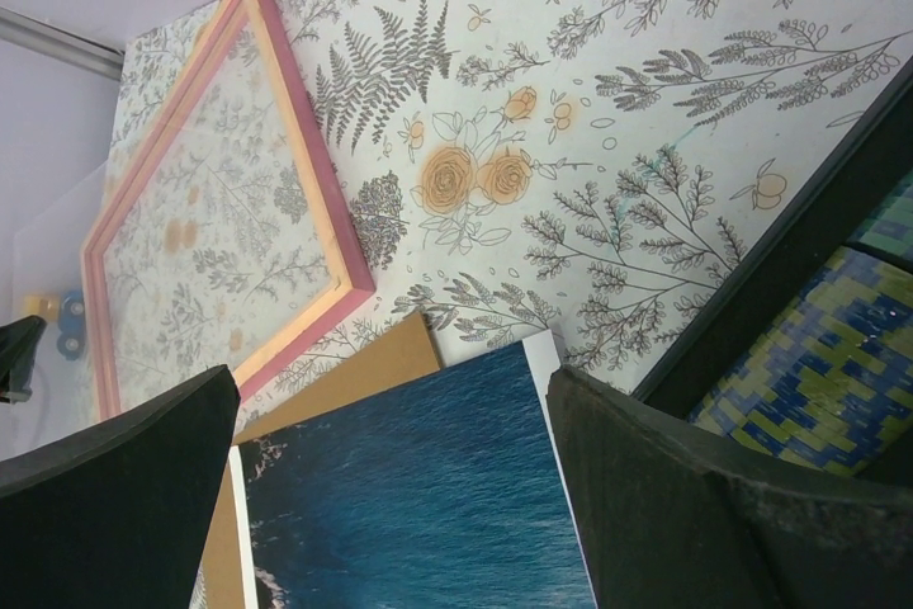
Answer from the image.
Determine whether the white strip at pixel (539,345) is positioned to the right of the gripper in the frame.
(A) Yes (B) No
(A) Yes
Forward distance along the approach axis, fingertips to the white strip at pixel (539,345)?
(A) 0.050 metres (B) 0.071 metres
(B) 0.071 metres
